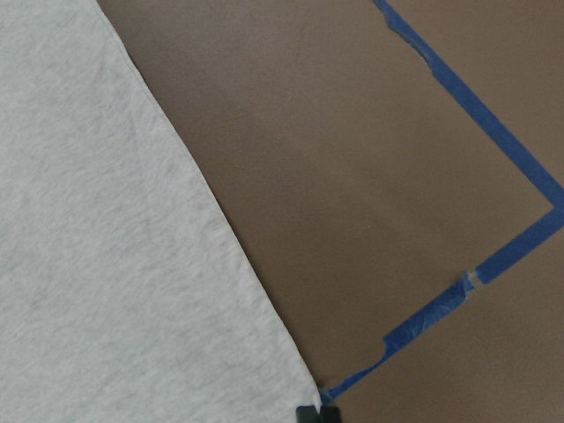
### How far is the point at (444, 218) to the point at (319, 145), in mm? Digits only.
81

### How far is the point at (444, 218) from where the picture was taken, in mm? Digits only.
224

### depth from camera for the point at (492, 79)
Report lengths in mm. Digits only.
230

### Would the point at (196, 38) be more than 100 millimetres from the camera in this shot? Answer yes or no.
yes

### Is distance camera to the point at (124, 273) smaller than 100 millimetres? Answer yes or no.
no

